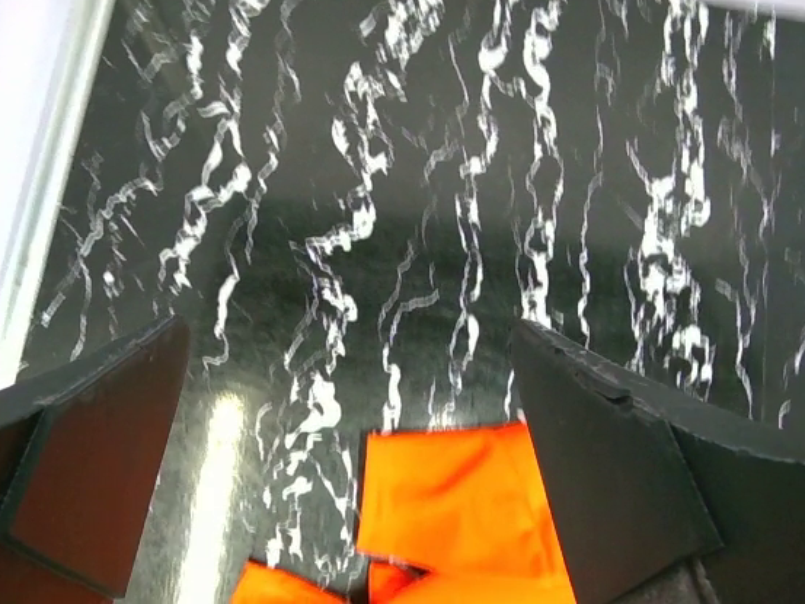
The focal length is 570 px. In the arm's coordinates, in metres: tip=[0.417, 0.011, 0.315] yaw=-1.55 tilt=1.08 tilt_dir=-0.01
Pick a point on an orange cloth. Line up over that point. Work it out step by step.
Orange cloth: pixel (456, 502)
Spot straight below the gripper: (327, 365)
Gap right in the picture ≈ 0.094 m
Gap up in the picture ≈ -0.098 m
Picture right, in the arm's axes = (cos(yaw), sin(yaw)) = (cos(-1.55), sin(-1.55)) = (0.021, -1.000)
Picture up, in the arm's axes = (-sin(yaw), cos(yaw)) = (1.000, 0.021)
Move = gap right × picture right + gap up × picture up = 0.094 × (0.021, -1.000) + (-0.098) × (1.000, 0.021) = (-0.096, -0.096) m
Target = tip + move = (0.417, 0.011) + (-0.096, -0.096) = (0.321, -0.085) m
Distance to move = √((-0.096)² + (-0.096)²) = 0.136 m
Lined up before moving (within 0.02 m)? 0.136 ≥ 0.02, so no
